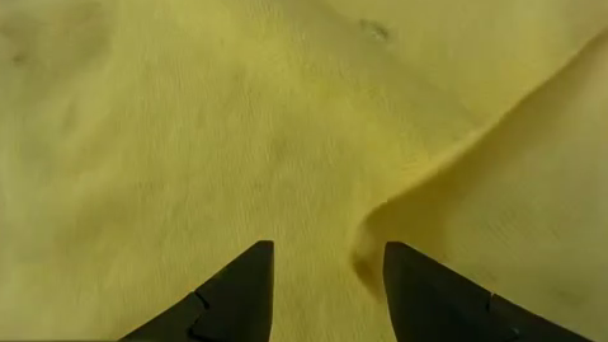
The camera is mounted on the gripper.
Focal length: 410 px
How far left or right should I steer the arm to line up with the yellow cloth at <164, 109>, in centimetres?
Left by 6.0 centimetres
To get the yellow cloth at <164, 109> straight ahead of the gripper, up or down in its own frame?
Up
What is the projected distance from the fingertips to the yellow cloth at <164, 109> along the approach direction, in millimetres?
54 millimetres
